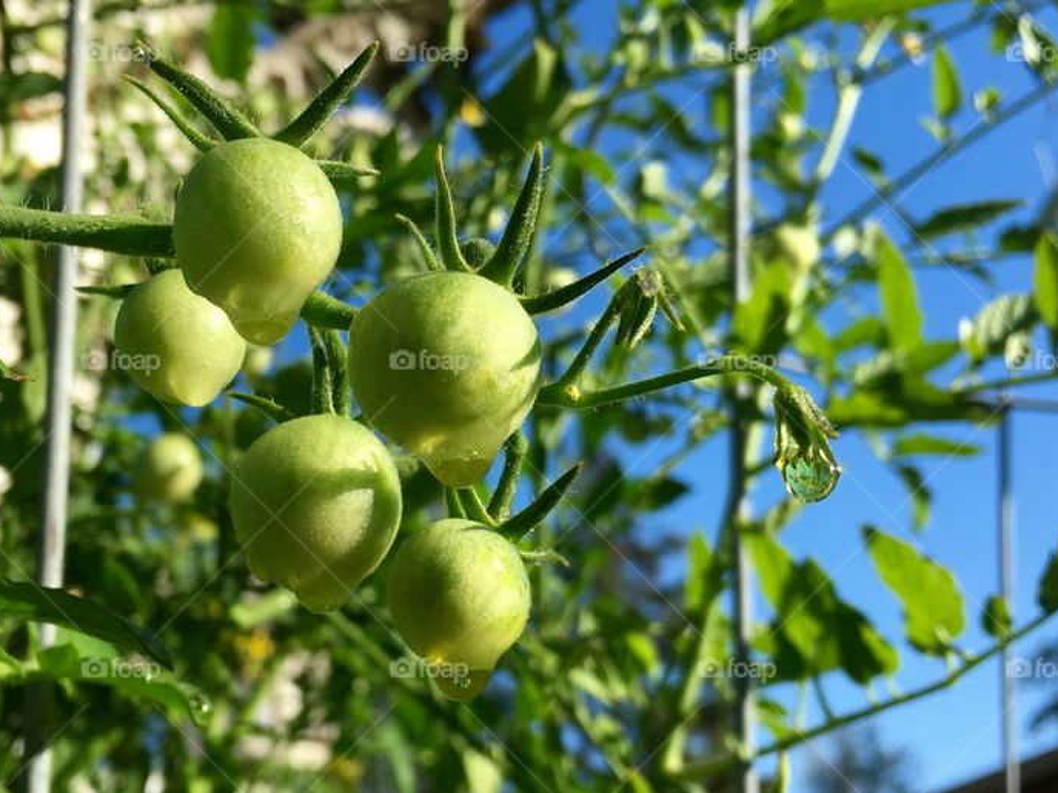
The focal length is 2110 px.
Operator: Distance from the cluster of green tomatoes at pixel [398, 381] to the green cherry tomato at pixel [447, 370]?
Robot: 0.6 cm.
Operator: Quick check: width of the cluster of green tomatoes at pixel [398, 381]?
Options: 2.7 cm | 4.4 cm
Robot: 4.4 cm
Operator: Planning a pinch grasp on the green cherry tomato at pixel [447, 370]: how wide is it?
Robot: 2.0 cm.
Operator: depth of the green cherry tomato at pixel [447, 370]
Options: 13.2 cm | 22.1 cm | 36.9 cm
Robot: 22.1 cm
